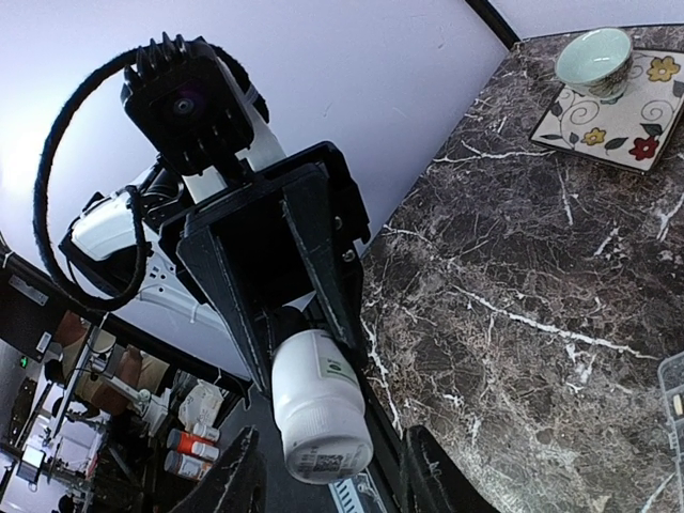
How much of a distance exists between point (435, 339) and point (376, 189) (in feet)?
1.221

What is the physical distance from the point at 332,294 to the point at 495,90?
0.668m

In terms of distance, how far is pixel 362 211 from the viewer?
0.190 m

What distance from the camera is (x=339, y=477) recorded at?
97mm

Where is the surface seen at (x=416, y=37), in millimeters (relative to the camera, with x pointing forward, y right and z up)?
(642, 171, 447)

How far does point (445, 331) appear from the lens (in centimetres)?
43.8

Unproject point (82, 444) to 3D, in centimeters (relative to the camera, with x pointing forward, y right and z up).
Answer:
(265.0, -240.4, -179.6)

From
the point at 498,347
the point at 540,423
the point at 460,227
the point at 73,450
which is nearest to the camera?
the point at 540,423

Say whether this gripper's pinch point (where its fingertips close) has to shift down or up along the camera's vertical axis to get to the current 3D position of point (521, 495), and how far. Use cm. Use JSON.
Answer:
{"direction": "down", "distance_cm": 15.8}

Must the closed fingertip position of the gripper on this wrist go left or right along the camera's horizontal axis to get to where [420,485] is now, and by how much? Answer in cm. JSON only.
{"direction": "right", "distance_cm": 2.1}

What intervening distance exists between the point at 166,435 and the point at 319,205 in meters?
1.232

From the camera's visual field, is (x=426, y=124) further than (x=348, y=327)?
Yes

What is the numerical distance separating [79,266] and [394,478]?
0.460 m

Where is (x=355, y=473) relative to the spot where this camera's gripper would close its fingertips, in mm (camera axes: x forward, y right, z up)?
(4, 7, -13)

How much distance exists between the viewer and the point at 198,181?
6.64 inches

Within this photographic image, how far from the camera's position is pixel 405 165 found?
72.3 cm

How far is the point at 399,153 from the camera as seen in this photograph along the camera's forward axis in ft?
2.337

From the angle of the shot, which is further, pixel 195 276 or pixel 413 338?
pixel 413 338

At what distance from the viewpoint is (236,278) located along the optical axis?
145 mm

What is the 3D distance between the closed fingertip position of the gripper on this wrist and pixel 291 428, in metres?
0.013

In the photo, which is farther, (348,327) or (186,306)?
(186,306)

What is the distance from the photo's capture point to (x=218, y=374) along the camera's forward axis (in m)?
0.769

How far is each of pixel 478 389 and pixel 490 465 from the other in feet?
0.281

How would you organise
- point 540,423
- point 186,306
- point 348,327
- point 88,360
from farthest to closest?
point 88,360 > point 186,306 > point 540,423 > point 348,327

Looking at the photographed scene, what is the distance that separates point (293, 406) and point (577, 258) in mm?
357

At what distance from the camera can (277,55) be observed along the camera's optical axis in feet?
1.944

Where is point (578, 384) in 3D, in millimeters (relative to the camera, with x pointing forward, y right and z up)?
(264, 221, -113)
